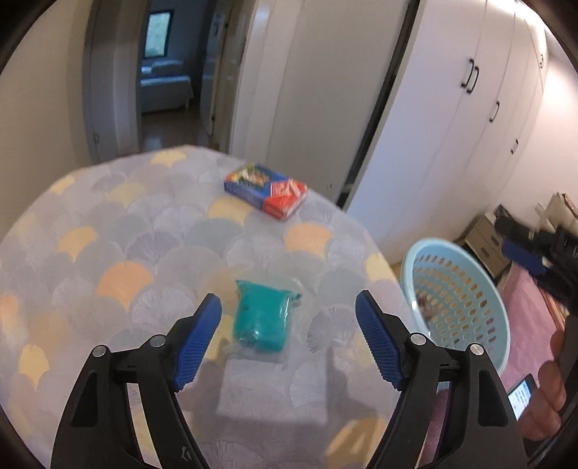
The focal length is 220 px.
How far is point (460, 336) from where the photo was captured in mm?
321

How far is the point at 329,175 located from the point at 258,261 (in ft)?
1.629

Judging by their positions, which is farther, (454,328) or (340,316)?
(454,328)

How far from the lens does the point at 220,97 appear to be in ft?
5.473

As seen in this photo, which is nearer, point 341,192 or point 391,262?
point 341,192

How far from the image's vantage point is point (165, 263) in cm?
18.0

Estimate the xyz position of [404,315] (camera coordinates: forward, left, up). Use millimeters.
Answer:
(197, -119, -79)

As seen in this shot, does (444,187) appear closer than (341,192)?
No

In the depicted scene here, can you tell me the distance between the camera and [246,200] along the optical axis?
0.829 feet

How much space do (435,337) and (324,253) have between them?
1.289ft

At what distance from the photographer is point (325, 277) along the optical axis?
8.22 inches

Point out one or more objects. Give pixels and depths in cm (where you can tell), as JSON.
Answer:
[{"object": "light blue perforated basket", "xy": [459, 299], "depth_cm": 34.2}, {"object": "open doorway", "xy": [162, 72], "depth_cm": 269.8}, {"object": "patterned tablecloth", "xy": [119, 252], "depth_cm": 17.1}, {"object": "phone", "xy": [520, 397]}]

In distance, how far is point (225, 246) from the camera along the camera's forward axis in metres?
0.208

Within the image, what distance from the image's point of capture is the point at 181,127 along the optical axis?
2.280m

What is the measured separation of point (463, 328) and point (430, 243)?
213 mm

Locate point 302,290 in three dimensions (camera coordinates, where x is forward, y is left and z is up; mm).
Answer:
(194, -12, -46)

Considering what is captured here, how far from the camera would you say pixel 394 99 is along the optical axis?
0.377 metres

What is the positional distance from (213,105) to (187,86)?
4.635ft
